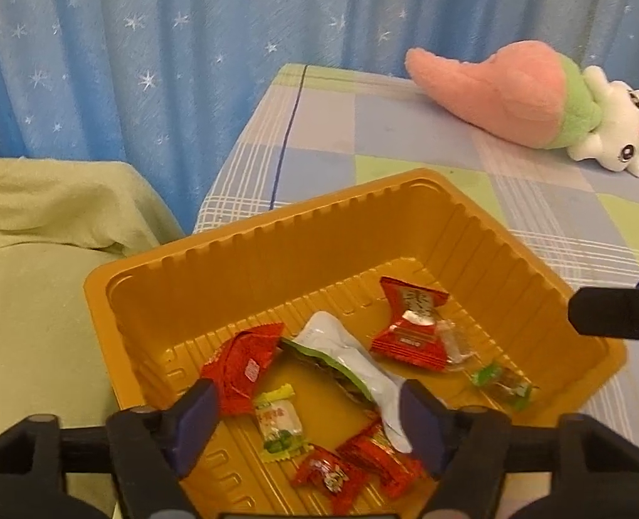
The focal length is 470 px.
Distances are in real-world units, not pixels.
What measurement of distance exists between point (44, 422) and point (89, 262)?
81.0 cm

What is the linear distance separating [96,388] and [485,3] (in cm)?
88.8

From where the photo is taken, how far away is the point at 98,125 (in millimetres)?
865

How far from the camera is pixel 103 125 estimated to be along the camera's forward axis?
864 mm

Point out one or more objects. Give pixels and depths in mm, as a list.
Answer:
- checked tablecloth (604, 217): 458 mm

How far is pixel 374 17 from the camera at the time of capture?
67.3 cm

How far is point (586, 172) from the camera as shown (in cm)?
52.9

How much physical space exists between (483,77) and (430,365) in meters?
0.384

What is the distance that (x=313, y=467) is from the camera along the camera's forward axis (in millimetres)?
232

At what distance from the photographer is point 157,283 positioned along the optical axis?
27.6 centimetres

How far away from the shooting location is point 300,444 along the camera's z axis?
0.253m

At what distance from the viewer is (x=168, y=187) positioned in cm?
91.6

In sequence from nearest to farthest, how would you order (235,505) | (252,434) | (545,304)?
(235,505) < (252,434) < (545,304)

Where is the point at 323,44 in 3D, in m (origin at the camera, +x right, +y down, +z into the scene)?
(0.008, -0.347, 0.700)

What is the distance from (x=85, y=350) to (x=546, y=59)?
2.540 feet

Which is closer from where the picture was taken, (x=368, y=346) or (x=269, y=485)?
(x=269, y=485)

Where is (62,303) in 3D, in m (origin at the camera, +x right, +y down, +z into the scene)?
(-0.450, 0.073, 0.732)

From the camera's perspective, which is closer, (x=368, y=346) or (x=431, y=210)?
(x=368, y=346)
